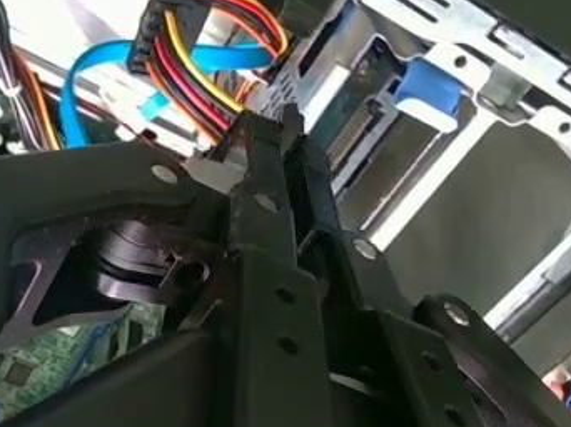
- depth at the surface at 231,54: 220 mm.
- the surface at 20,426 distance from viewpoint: 63 mm.
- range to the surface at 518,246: 224 mm.
